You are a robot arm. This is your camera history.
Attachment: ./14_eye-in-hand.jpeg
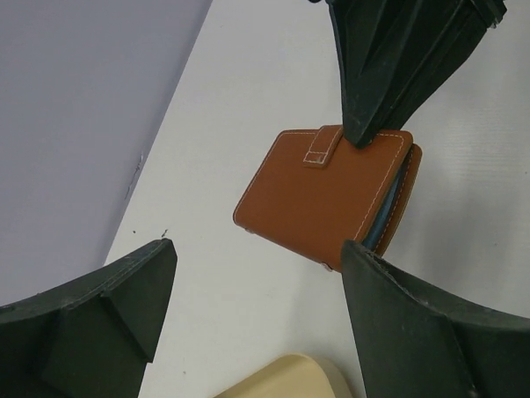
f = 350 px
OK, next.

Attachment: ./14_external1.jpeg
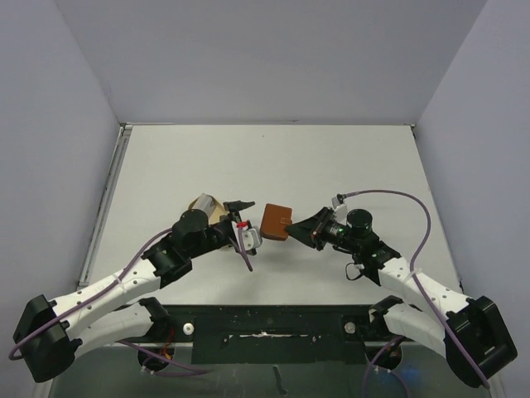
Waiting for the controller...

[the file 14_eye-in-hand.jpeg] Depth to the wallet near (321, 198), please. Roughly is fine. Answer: Approximately 18 centimetres.
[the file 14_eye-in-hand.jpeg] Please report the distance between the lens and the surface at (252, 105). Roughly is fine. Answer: Approximately 54 centimetres.
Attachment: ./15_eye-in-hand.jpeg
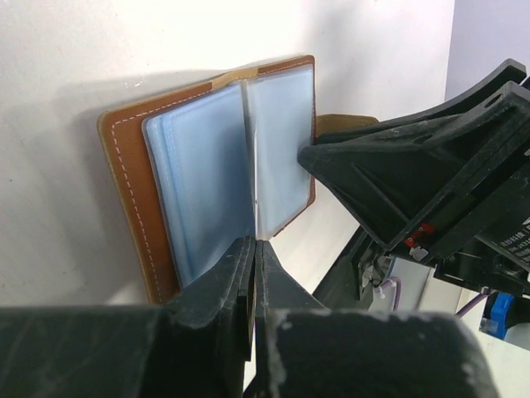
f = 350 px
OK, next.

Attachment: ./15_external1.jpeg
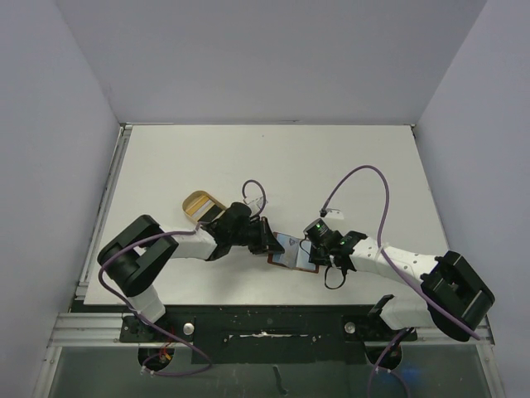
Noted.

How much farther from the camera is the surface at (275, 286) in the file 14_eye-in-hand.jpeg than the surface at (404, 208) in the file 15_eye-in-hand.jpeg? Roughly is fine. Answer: 19 centimetres.
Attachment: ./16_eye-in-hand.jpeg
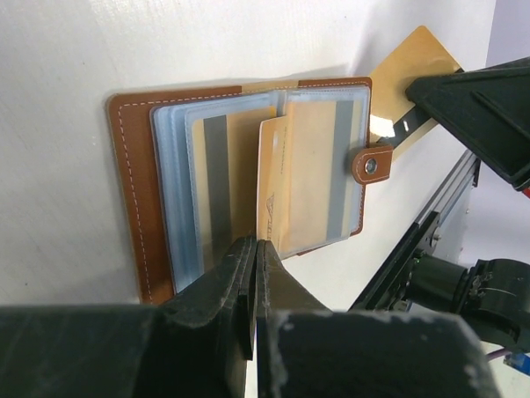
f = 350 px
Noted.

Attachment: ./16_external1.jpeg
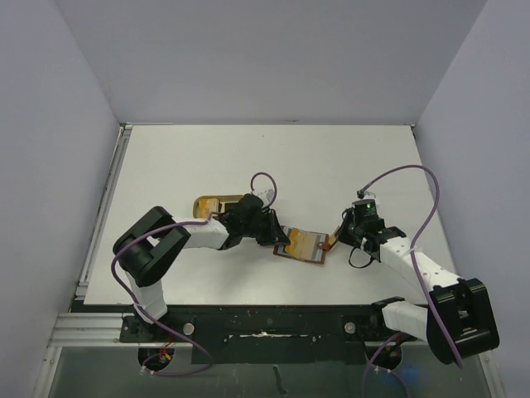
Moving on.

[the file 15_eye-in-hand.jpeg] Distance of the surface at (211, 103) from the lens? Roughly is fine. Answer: Approximately 13 centimetres.
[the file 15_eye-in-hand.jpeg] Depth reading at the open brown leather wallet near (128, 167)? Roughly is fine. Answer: Approximately 11 centimetres.
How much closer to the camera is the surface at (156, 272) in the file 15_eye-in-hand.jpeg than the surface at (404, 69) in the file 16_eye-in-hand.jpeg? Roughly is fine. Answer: 8 centimetres.
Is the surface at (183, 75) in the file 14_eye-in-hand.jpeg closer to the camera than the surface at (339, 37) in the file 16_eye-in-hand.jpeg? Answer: No.
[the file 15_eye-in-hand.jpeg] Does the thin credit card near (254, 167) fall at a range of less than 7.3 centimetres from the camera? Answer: No.
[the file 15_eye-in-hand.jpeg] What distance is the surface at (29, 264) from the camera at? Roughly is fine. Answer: Approximately 11 centimetres.
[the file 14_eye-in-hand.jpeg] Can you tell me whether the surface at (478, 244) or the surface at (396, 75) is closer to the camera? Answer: The surface at (396, 75).
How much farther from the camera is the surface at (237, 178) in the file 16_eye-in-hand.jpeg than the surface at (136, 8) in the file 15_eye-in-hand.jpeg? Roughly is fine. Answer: 3 centimetres.
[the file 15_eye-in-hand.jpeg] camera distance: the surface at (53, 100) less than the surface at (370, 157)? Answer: Yes.
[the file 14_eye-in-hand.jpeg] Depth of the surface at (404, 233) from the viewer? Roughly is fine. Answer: Approximately 32 centimetres.
